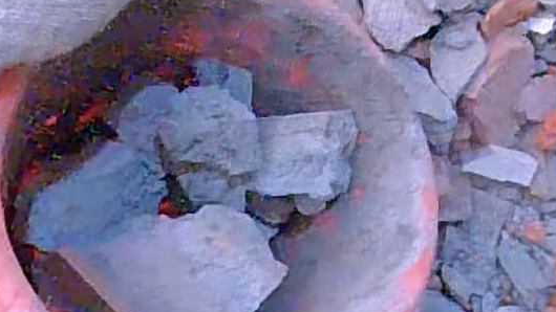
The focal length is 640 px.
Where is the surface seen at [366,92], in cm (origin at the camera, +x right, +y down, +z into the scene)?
(5.7, -4.0, 40.2)

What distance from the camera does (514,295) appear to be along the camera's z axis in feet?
1.498

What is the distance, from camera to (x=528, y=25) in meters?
0.426

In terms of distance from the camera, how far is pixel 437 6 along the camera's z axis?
1.359 feet

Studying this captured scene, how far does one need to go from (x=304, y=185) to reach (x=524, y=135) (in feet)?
0.579

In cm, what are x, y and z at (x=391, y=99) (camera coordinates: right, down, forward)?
(7.2, -3.5, 39.8)

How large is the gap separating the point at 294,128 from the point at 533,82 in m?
0.181

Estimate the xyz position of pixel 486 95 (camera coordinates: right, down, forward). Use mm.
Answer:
(146, -42, 435)

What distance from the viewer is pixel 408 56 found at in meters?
0.435

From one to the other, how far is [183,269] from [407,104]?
0.169 meters

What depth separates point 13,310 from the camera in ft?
0.789

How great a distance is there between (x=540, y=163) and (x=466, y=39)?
107 mm

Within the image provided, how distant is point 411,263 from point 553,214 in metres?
0.171

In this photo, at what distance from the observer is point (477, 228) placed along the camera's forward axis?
0.464m

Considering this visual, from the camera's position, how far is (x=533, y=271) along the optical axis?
45.8 centimetres

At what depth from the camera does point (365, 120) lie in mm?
407

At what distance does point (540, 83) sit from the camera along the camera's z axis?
434mm
